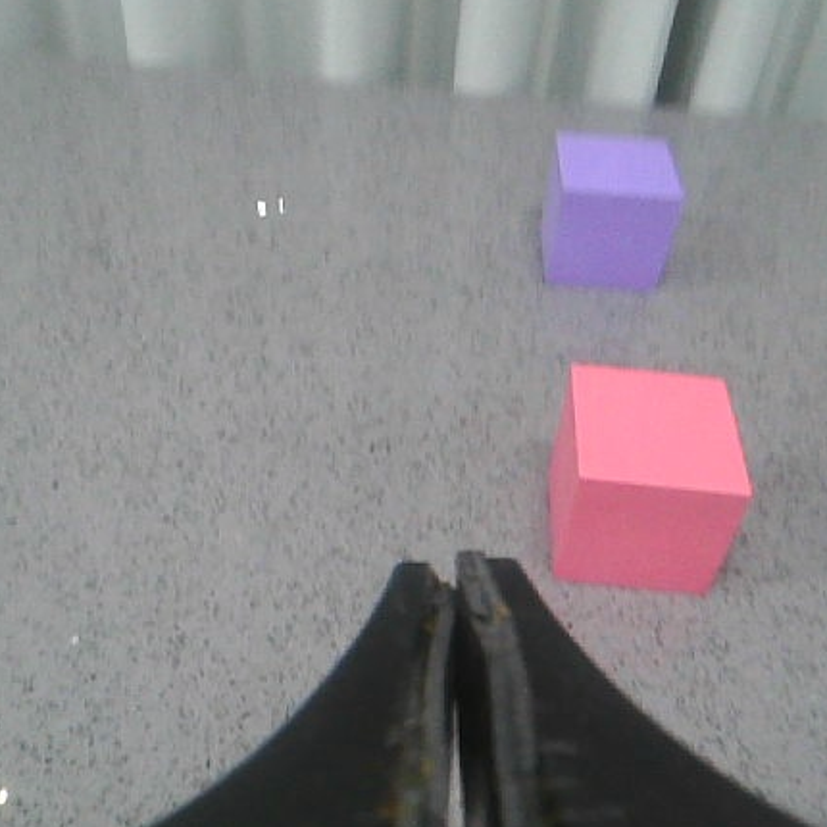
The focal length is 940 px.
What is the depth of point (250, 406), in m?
0.418
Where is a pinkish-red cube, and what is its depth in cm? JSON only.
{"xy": [651, 474], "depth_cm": 32.4}
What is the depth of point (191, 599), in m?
0.344
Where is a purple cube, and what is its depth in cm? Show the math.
Pixel: (614, 208)
Opposite edges: (608, 287), (618, 136)
Span in the image = sqrt((618 - 608)^2 + (287 - 136)^2) = 151 px
Real span: about 8.1 cm
Distance from the camera = focal length * real span / span in the image = 940 * 8.1 / 151 = 50.4 cm
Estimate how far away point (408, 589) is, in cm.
11.1
